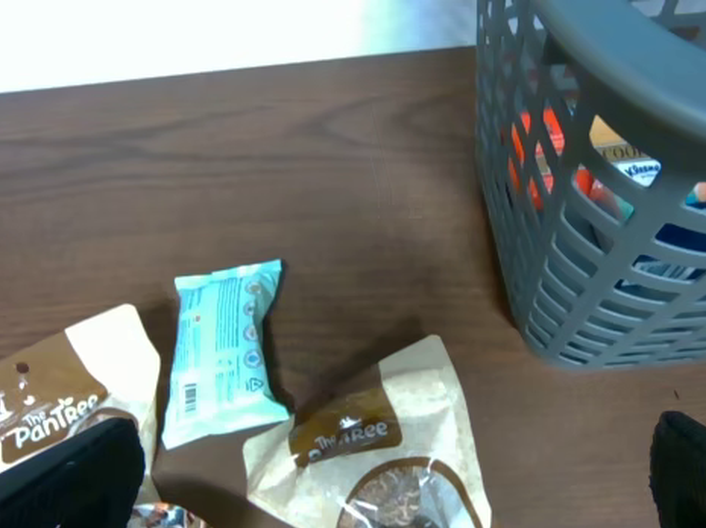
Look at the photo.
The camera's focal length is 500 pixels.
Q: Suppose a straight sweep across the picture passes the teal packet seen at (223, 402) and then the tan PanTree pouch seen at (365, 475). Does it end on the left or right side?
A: Right
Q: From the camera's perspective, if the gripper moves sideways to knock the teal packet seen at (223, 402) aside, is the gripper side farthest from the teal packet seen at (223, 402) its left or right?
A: Right
